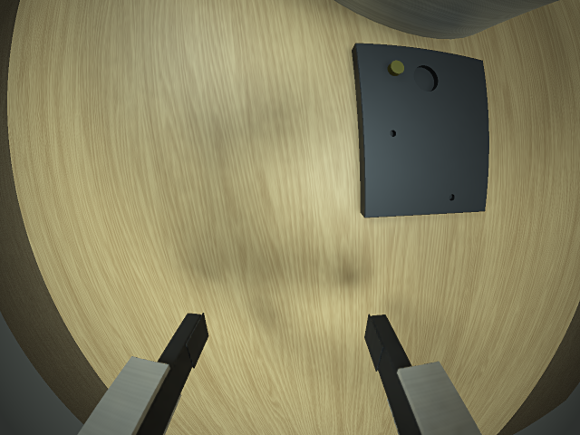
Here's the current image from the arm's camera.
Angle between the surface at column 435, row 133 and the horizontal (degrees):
0
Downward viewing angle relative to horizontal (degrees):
73
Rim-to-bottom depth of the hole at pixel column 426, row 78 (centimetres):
0.5
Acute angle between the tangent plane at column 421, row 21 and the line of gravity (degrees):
3
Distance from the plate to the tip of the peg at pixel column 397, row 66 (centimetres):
0.7
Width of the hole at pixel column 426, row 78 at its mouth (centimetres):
1.7
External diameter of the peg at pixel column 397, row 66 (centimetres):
0.8
